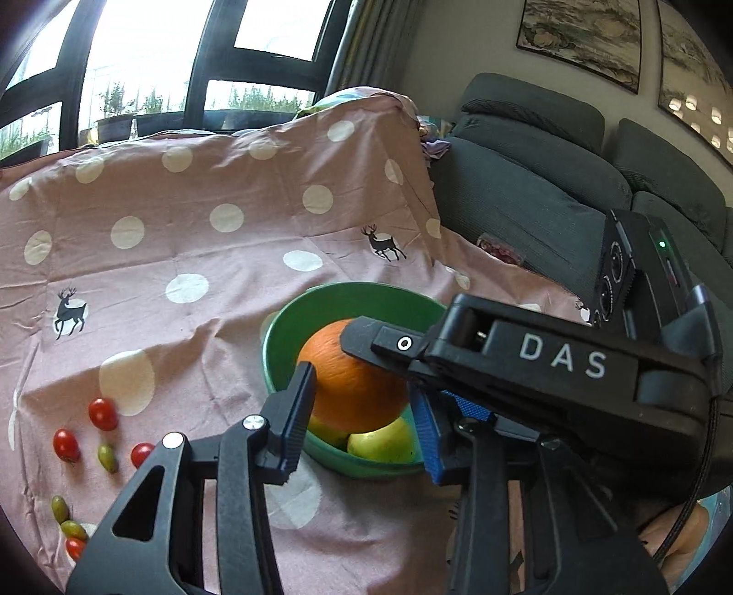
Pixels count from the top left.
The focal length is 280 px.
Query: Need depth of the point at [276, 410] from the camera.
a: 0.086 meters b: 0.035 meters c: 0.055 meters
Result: a
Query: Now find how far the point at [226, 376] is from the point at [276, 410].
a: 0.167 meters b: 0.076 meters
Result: a
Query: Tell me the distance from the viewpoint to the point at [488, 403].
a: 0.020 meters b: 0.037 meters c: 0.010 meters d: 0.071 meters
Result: d
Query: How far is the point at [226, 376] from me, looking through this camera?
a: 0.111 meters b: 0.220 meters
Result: b
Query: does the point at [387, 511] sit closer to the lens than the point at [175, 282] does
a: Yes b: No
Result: a
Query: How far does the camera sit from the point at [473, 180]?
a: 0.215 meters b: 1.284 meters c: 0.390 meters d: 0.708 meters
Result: d
